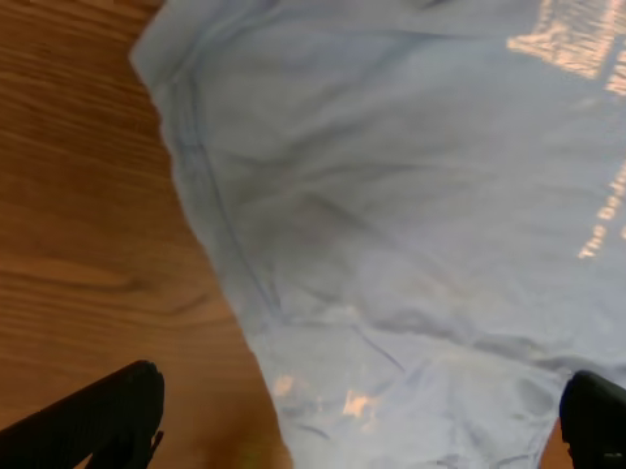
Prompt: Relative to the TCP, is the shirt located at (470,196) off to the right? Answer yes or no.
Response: yes

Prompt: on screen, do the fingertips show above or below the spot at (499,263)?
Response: below

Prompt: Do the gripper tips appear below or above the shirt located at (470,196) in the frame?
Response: below

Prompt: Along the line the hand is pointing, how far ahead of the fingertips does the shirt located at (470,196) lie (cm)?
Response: 14.7

